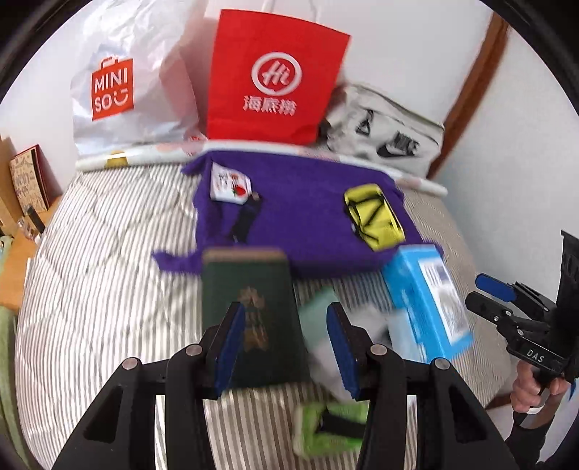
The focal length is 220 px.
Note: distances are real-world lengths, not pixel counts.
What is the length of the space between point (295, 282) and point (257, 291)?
3.59 inches

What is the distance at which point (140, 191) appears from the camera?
0.279 meters

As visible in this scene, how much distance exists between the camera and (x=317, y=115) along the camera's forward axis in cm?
37.8

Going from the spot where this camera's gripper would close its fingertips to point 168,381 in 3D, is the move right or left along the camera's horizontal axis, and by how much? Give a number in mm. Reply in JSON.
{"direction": "left", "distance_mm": 39}

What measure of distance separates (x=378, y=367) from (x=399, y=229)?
293 millimetres

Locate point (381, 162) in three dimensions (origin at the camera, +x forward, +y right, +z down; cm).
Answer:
(44.0, 21.6, -20.0)

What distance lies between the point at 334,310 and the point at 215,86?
0.394 metres

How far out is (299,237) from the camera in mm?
294

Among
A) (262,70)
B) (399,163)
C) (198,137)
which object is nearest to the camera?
(262,70)

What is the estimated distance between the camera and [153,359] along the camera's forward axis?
17.1cm

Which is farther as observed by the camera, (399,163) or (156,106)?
(399,163)

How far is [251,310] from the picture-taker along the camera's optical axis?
16.5 centimetres

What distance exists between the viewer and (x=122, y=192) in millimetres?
269

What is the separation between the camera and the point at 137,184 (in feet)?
0.934

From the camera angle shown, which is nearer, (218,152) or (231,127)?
(218,152)

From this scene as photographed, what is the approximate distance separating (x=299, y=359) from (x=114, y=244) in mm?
257

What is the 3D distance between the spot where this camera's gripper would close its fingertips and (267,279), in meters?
0.057

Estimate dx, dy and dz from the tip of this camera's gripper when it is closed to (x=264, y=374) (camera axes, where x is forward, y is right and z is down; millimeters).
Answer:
(9, -15, 52)

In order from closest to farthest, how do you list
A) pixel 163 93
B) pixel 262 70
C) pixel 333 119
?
pixel 163 93, pixel 262 70, pixel 333 119

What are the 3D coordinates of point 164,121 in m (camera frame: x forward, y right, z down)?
(0.280, -0.201, -0.213)

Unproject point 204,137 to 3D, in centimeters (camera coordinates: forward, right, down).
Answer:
(37.7, -16.0, -22.3)

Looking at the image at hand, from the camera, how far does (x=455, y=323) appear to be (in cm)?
20.9

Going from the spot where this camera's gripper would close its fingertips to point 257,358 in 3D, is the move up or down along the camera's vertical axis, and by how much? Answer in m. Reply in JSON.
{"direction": "down", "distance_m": 0.042}

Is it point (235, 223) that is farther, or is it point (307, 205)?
point (307, 205)

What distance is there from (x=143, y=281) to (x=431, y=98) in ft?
2.694

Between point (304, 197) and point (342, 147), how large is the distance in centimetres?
19.1

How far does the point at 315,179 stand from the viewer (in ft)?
1.218
